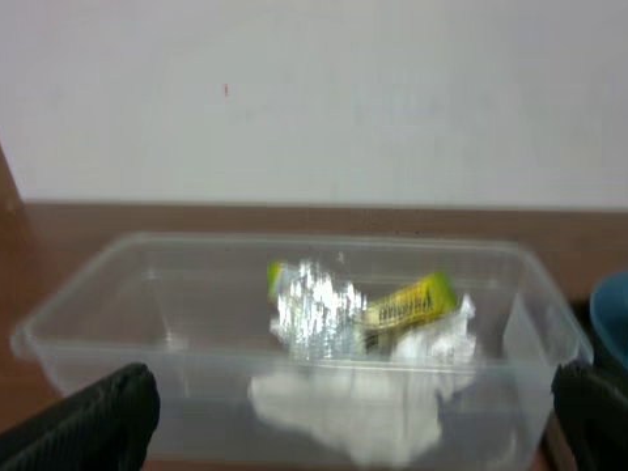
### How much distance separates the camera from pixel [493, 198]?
Approximately 593 mm.

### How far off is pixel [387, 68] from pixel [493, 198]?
Approximately 237 mm.

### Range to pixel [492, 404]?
Approximately 219 mm.

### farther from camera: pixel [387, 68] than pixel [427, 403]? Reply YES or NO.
YES.

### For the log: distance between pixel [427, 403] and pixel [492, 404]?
Approximately 35 mm.

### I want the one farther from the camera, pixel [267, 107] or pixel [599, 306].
Pixel [267, 107].

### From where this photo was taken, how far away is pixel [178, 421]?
Approximately 261 mm.

